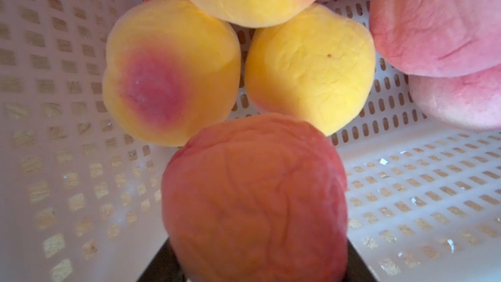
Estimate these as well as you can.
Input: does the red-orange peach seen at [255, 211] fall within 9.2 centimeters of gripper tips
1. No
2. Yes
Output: 2.
